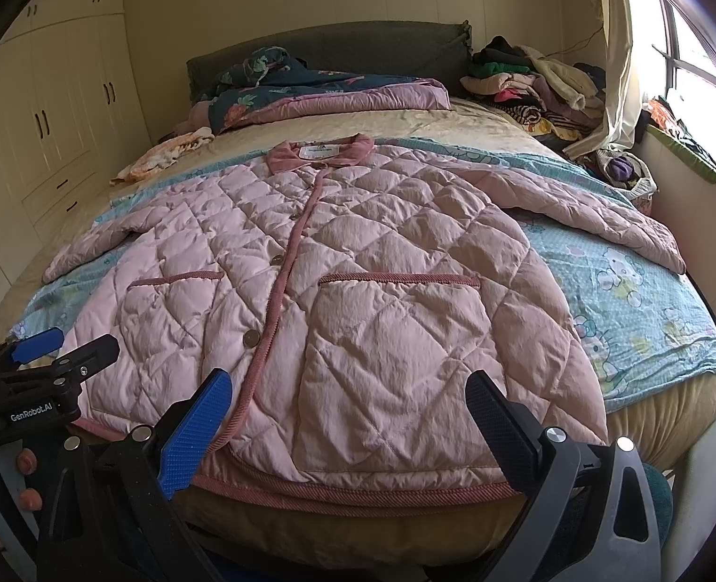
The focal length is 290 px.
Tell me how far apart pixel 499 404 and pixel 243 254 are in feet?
0.941

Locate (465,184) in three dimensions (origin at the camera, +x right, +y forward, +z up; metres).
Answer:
(0.154, 0.370, 0.150)

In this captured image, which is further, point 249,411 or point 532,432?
point 249,411

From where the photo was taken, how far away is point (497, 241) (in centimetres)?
26.5

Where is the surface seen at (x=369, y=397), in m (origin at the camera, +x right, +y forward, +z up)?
(0.008, 0.174, -0.068)

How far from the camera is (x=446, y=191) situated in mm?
363

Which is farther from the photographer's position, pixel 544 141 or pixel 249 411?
pixel 544 141

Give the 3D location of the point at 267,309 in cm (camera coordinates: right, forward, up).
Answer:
(-7.7, 23.7, -1.5)

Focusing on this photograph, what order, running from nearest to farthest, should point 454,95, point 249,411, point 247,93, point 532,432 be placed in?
point 532,432 → point 249,411 → point 247,93 → point 454,95

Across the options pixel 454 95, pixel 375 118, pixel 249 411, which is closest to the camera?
pixel 249 411

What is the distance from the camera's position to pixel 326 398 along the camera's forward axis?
0.177m

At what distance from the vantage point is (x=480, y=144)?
69.5 centimetres

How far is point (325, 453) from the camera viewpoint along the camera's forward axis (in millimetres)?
159

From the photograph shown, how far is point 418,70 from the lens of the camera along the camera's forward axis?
1.541m

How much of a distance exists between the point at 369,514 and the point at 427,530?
1.61 inches

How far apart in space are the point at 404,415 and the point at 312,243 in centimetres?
19.8

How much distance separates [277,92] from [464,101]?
3.512ft

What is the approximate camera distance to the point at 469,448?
0.150m

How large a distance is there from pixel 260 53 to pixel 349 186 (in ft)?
5.048

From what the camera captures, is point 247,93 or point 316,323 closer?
point 316,323

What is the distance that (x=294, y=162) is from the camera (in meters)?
0.520

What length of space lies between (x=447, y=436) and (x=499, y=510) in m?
0.075

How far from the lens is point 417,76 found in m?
1.568
